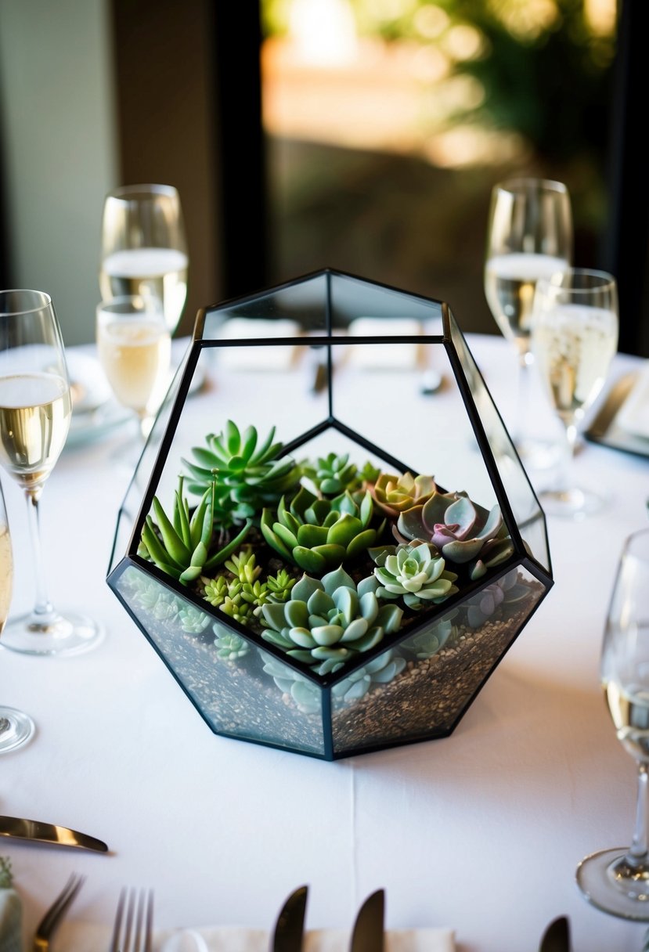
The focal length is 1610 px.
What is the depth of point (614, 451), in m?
1.126
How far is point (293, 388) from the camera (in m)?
1.199
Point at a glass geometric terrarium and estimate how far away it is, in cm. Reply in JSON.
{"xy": [328, 521], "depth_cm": 83.3}
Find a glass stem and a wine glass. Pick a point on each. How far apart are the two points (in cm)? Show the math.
Glass stem: at (36, 553), depth ≈ 89.6 cm
Wine glass: at (519, 272), depth ≈ 117.3 cm
Offset in the image plane ≈ 35.8 cm
Depth offset = 117.3 − 89.6 = 27.7 cm
Straight-line distance = √(offset in the image plane² + depth offset²) = √(35.8² + 27.7²) = 45.3 cm
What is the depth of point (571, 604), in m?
0.935
